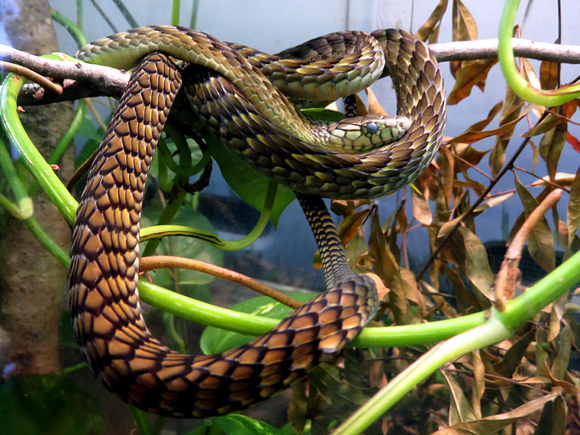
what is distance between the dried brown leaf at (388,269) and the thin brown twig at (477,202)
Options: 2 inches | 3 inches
3 inches
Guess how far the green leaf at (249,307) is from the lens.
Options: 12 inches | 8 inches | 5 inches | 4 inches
12 inches
